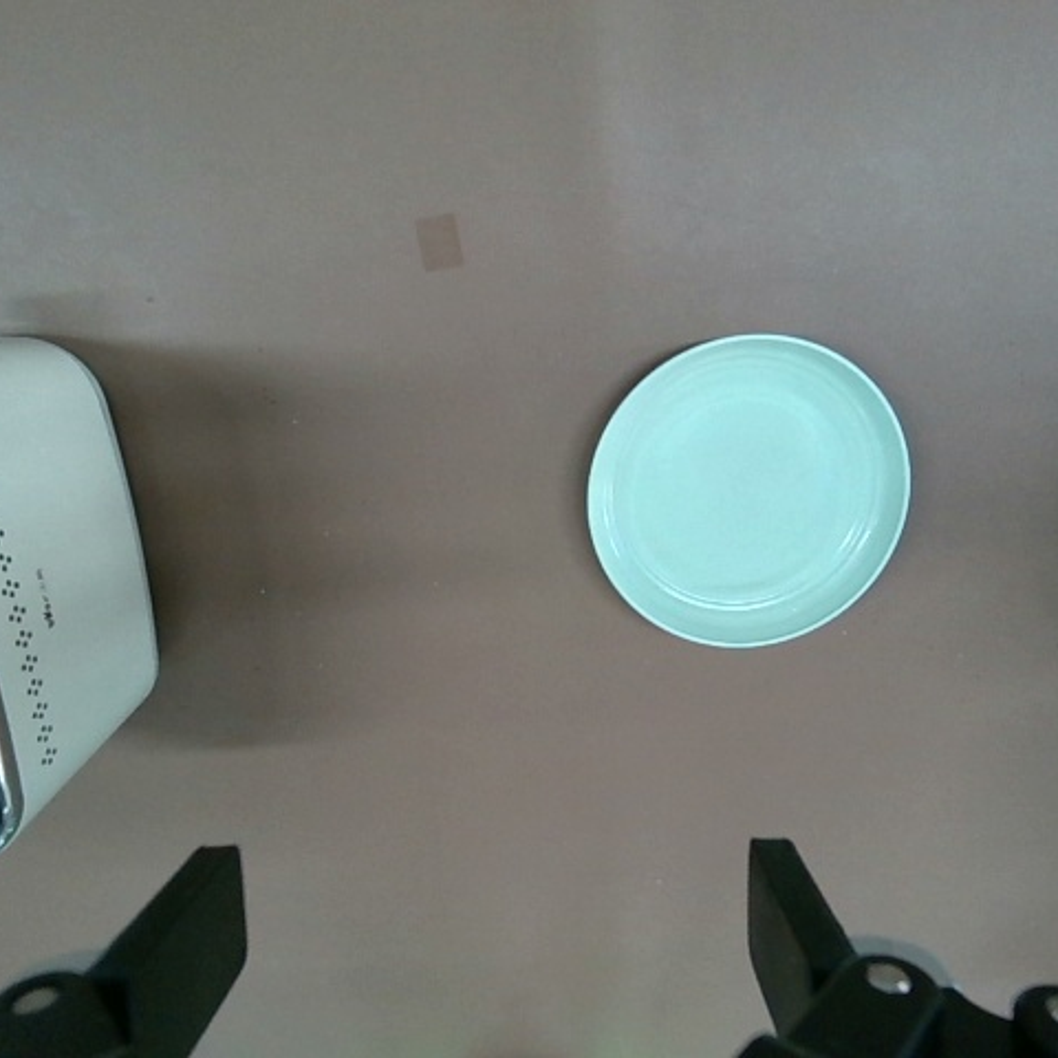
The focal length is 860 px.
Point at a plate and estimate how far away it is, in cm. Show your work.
Pixel: (752, 472)
Edge pixels: (633, 607), (865, 375)
Size in pixels = √((865 − 633)² + (607 − 375)²) = 328 px
Actual size ≈ 20.1 cm
Depth = focal length × actual size / size in pixels = 860 × 20.1 / 328 = 52.7 cm
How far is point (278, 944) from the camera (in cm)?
65.6
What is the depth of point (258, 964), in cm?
66.2
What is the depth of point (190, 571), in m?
0.563
